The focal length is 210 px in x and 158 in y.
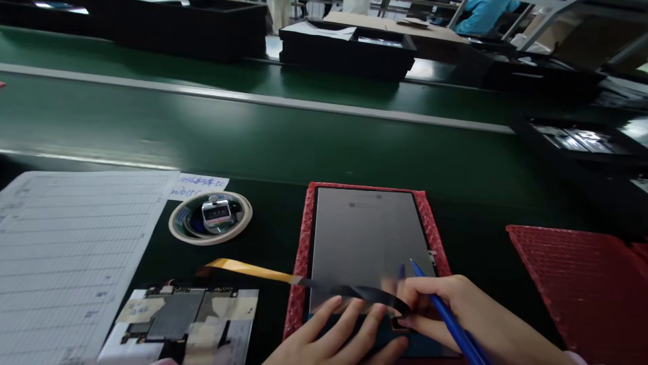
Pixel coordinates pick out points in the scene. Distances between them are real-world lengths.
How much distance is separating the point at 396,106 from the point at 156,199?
1531mm

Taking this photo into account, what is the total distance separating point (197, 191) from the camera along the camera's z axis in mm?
335

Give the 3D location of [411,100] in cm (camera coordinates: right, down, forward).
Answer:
(57.6, -71.7, 136.4)

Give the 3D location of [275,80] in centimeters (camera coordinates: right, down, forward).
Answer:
(-20.5, -57.0, 87.8)

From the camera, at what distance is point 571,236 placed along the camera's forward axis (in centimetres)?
34.1

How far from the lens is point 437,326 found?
0.658ft

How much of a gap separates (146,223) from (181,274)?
0.111 metres

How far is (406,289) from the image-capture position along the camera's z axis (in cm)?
22.4

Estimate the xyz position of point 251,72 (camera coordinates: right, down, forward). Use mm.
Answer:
(-302, -611, 867)

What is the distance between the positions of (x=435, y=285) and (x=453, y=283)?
0.66 inches

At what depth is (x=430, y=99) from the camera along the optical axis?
1.296 meters

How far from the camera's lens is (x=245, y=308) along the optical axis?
235mm

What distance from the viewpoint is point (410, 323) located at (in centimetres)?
21.9

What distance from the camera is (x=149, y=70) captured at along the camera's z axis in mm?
757

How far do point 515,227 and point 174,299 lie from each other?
1.579 feet

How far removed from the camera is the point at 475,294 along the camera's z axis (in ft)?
0.634

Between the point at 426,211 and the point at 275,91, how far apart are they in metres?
0.855
